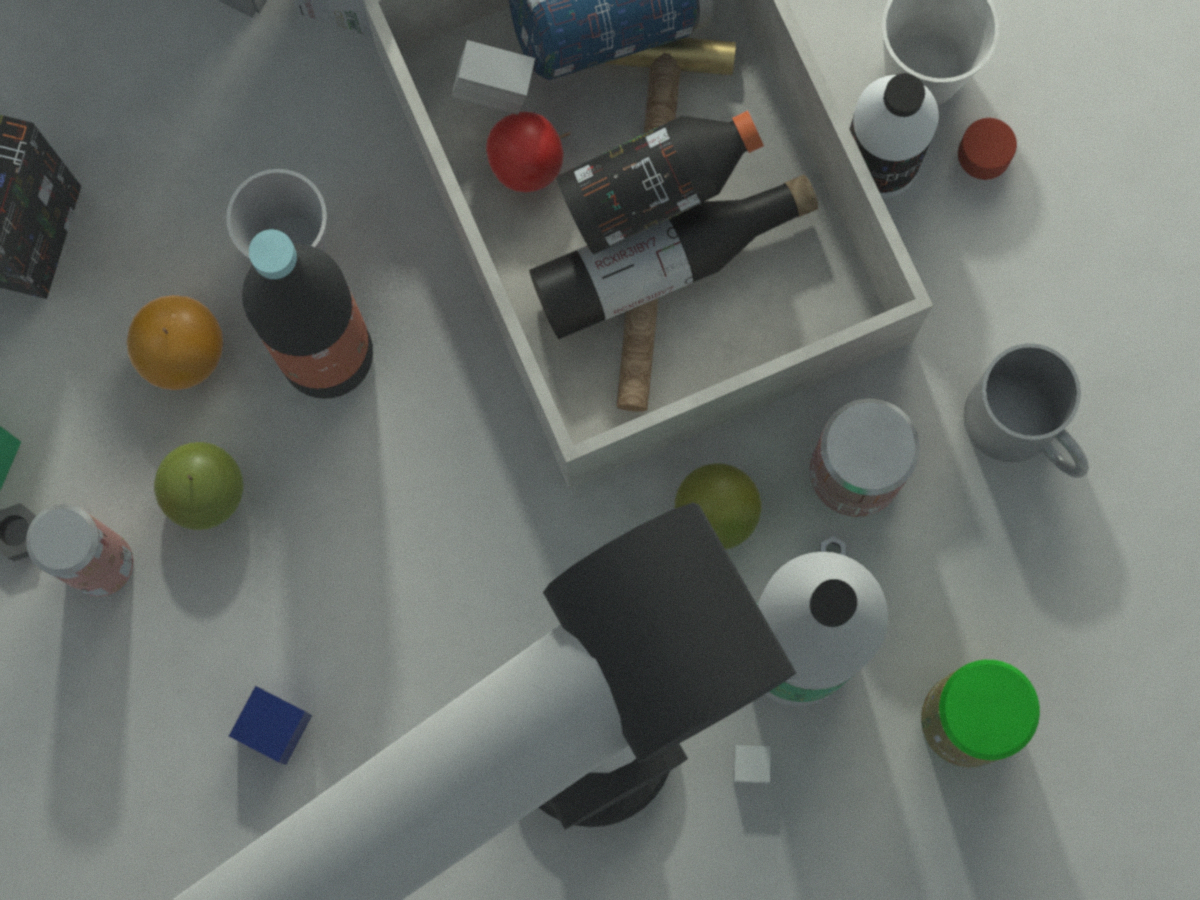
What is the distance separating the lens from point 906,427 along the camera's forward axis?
1717 mm

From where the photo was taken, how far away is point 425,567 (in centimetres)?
181.1

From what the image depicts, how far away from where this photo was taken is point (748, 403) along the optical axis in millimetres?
1791

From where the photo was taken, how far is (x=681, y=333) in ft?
6.043

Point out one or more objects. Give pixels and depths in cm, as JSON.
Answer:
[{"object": "cylinder", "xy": [987, 148], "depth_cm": 184.2}, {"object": "block", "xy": [751, 764], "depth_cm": 175.4}]

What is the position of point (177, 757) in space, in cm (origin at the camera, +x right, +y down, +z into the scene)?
(-32.9, 23.9, 178.5)

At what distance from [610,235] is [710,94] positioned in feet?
0.638

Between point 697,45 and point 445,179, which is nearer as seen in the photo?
point 445,179

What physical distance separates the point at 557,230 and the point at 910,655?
0.442 metres

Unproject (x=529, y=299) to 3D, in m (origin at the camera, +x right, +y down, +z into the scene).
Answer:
(-0.057, -0.121, 1.848)

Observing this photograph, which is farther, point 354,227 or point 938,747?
point 354,227

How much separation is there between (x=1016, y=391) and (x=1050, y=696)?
0.243 m

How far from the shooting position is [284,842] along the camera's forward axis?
129.0cm

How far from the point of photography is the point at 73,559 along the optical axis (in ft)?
5.507

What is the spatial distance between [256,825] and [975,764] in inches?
21.78

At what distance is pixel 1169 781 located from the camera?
1.776m

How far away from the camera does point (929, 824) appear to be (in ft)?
5.811
